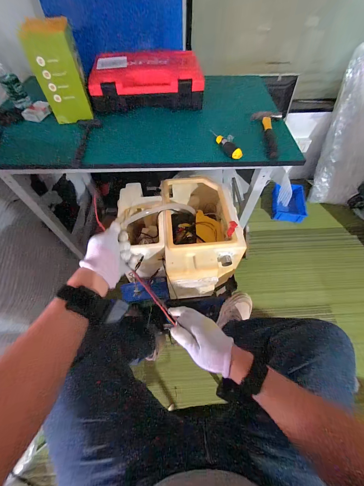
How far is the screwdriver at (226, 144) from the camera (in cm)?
57.1
